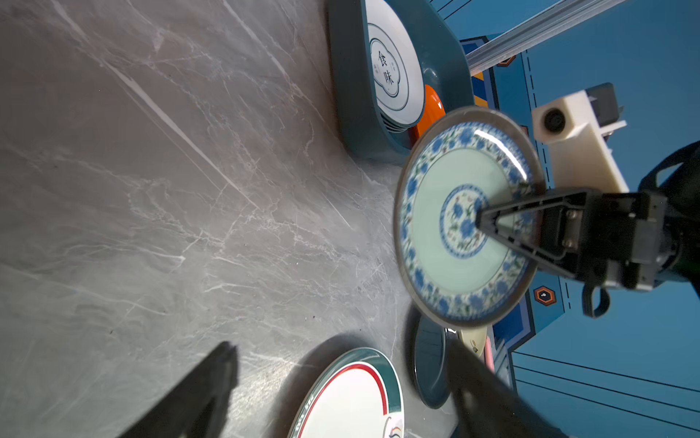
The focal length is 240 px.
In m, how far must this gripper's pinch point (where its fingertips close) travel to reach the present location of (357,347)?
0.223

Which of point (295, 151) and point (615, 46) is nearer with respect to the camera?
point (295, 151)

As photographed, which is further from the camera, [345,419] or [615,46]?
[615,46]

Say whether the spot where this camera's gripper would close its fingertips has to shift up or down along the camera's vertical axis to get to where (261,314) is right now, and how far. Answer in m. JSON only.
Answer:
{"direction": "down", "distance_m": 0.031}

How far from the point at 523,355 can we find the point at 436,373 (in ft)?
1.467

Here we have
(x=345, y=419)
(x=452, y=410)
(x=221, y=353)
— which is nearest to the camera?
(x=221, y=353)

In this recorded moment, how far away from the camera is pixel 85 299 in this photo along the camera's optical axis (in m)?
0.144

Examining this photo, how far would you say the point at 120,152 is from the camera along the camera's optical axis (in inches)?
6.42

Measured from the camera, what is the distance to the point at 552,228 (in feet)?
0.637

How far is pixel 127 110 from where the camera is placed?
16.8cm

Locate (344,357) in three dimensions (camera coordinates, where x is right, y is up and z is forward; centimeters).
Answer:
(0.3, -13.7, 25.3)

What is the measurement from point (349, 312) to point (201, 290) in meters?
0.164

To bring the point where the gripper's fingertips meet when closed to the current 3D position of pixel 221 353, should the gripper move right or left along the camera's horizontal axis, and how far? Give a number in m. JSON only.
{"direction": "left", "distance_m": 0.039}

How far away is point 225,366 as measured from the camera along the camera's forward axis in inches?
3.24

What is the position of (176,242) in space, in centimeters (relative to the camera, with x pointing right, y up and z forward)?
(-12.0, -1.8, 17.9)

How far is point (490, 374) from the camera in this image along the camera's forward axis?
2.92 inches

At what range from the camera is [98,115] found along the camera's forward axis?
0.158 metres

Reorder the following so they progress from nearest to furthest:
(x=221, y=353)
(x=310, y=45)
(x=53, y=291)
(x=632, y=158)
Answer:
(x=221, y=353), (x=53, y=291), (x=310, y=45), (x=632, y=158)

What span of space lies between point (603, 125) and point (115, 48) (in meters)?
0.366

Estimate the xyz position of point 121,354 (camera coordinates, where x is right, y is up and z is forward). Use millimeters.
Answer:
(-136, -81, 152)

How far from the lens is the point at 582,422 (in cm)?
58.7

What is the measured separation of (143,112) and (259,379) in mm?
214

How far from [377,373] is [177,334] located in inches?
8.87

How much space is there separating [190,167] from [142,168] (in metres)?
0.029

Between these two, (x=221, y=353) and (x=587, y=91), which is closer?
(x=221, y=353)

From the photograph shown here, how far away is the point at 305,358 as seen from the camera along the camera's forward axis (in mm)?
242

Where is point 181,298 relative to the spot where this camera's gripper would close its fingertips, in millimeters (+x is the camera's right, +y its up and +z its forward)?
(-114, -5, 83)
